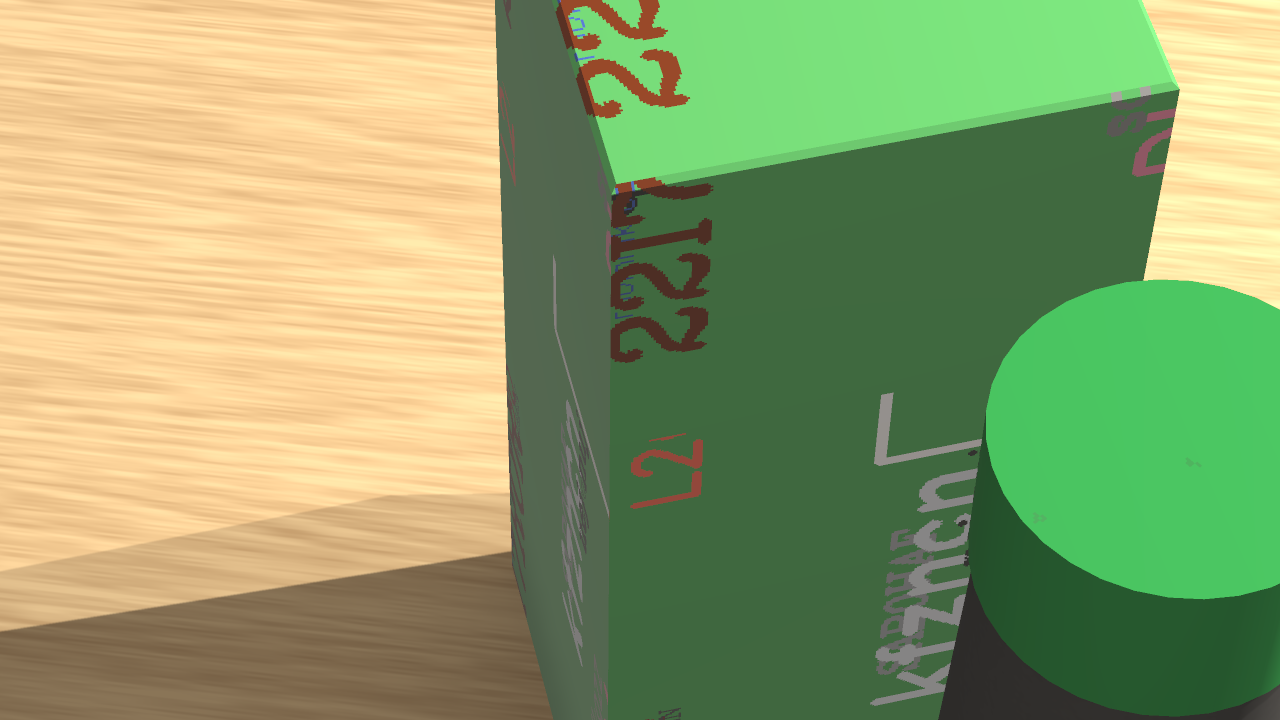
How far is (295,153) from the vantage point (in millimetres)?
698

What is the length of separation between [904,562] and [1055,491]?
0.251 metres

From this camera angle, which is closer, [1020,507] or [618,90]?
[1020,507]

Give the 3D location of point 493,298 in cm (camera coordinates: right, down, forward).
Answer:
(-2.6, -1.1, 67.9)

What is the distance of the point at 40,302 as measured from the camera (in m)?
0.678

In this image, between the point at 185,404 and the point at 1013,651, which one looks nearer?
the point at 1013,651

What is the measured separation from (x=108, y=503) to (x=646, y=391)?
0.606ft

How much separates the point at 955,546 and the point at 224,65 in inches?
8.77

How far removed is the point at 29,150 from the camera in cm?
69.8

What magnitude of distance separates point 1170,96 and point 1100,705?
0.591 feet

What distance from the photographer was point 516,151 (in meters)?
0.538

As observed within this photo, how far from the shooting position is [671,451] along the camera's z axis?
0.506 m

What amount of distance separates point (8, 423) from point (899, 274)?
227 mm

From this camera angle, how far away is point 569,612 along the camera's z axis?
57.9cm

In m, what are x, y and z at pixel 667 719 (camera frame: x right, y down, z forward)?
(0.004, 0.052, 0.561)

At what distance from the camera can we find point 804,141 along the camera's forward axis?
1.519 ft

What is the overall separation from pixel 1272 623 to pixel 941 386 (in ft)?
0.713

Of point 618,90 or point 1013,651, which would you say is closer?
point 1013,651

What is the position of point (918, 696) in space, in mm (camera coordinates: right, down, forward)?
(42, 50, 574)

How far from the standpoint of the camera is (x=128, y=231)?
687 millimetres

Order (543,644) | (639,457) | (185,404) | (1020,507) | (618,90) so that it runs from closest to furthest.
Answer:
(1020,507)
(618,90)
(639,457)
(543,644)
(185,404)

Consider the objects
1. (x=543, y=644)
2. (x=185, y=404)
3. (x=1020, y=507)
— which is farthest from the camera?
(x=185, y=404)

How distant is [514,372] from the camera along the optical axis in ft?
1.935
